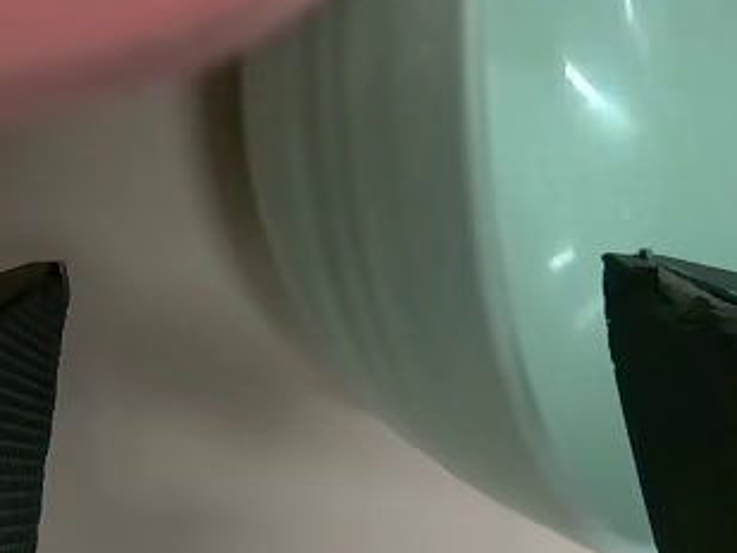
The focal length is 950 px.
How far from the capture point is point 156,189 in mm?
127

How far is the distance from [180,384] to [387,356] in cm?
3.4

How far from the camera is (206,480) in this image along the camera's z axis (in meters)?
0.141

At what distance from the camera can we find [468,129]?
90 millimetres

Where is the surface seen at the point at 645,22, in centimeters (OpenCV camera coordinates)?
(5.6, -5.2, 19.4)

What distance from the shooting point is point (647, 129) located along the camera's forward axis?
0.198m

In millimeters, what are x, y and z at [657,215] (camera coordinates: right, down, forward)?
(58, -13, 198)

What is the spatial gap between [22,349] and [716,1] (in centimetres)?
16.0

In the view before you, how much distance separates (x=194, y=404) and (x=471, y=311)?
2.12 inches

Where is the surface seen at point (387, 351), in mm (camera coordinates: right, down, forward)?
(2, 9, 116)

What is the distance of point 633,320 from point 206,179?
6.5 cm

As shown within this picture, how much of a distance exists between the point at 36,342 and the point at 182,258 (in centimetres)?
4.7

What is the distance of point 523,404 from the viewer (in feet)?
0.345

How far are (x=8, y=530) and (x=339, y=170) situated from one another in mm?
50

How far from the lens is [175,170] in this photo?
5.11 inches

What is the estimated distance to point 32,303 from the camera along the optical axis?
0.085m

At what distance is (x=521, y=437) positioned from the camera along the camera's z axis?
0.109 meters

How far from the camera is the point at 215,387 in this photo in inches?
5.58
